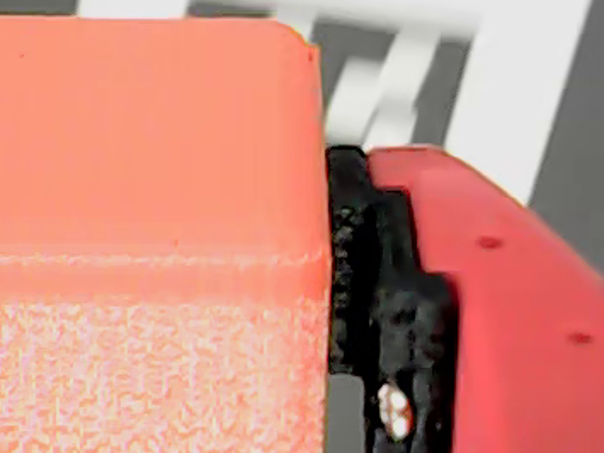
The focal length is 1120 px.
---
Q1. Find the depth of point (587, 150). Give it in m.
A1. 0.179 m

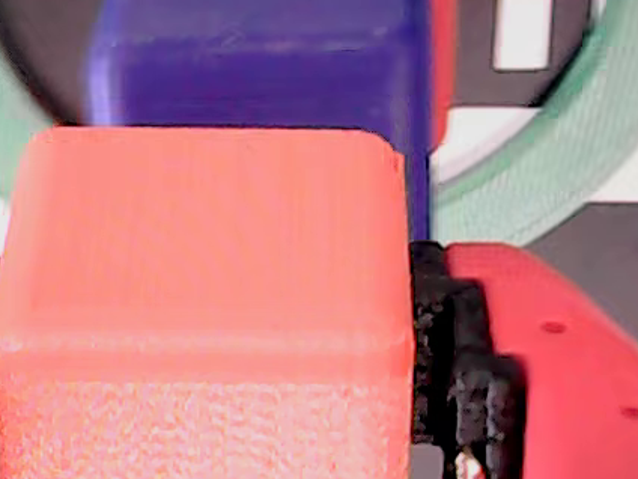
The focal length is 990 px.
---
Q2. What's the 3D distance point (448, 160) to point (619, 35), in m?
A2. 0.022 m

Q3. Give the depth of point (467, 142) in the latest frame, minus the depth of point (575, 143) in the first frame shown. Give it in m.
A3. -0.076 m

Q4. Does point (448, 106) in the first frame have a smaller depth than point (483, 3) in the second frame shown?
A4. nope

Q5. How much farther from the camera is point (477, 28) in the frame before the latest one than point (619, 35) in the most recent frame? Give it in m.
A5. 0.072 m

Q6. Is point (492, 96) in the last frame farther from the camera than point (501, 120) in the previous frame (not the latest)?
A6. nope

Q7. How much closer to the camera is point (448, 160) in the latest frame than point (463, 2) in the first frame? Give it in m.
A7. 0.064 m

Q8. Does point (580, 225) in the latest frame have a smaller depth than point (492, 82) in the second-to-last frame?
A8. yep

